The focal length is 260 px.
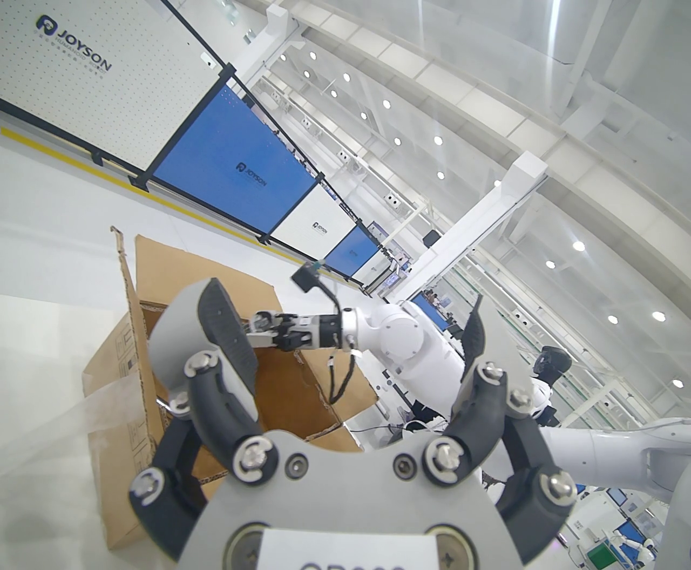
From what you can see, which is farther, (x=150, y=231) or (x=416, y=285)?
(x=416, y=285)

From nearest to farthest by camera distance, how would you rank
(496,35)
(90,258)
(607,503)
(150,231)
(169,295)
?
(169,295) → (90,258) → (150,231) → (607,503) → (496,35)

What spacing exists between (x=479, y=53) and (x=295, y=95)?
230.39 inches

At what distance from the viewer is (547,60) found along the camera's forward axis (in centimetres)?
534.4

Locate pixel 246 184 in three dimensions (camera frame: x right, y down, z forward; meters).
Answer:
(-1.087, -1.034, 2.595)

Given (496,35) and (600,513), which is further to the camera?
(496,35)

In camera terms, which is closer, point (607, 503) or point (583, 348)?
point (607, 503)

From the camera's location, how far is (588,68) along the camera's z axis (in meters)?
4.79

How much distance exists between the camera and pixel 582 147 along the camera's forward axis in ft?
20.06

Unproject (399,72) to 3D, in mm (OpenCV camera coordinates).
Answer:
(1402, -6532, 7640)

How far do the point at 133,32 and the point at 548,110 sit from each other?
8.54 m

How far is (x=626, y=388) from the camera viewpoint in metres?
7.45

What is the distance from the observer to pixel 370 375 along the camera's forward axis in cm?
289.6

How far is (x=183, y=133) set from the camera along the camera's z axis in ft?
6.30

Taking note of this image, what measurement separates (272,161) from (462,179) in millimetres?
8225

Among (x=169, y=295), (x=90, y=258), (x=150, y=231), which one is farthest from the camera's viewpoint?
(x=150, y=231)

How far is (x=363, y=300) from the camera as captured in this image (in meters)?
5.87

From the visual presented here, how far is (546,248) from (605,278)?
191.7cm

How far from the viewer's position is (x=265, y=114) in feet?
7.26

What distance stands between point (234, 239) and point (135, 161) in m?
1.03

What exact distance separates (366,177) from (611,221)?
7.37 m

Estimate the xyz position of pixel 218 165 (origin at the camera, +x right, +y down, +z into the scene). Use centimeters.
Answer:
(-122.1, -108.5, 228.5)

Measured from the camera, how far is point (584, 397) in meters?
7.95
